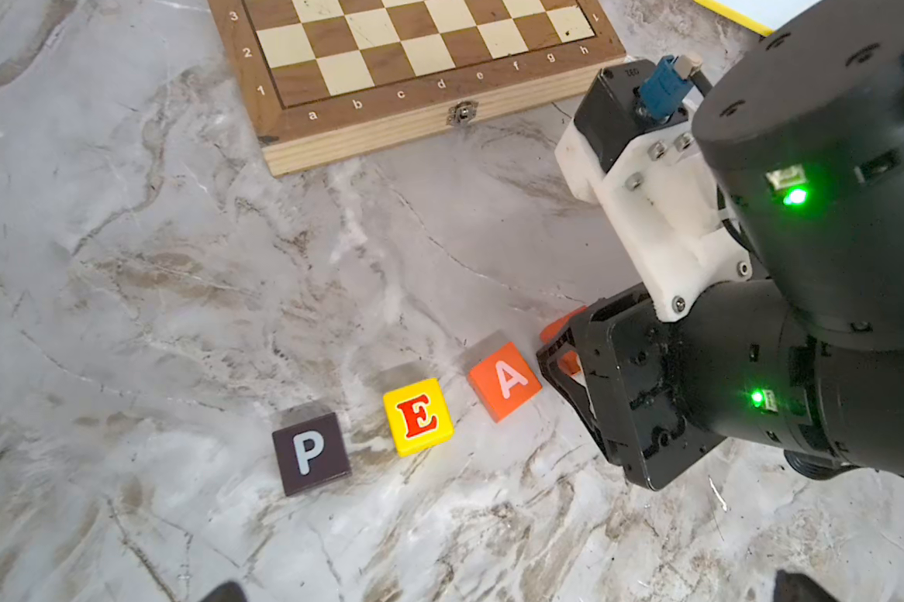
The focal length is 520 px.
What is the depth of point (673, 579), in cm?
27.8
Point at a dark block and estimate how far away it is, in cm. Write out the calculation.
Location: (311, 444)
Edges: (300, 423), (320, 484)
Apparent span = √((320 - 300)² + (484 - 423)²) = 64 px
Physical span ≈ 2.9 cm
Distance = focal length × physical span / apparent span = 520 × 2.9 / 64 = 23.6 cm
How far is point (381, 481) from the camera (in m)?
0.264
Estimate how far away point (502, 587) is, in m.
0.259
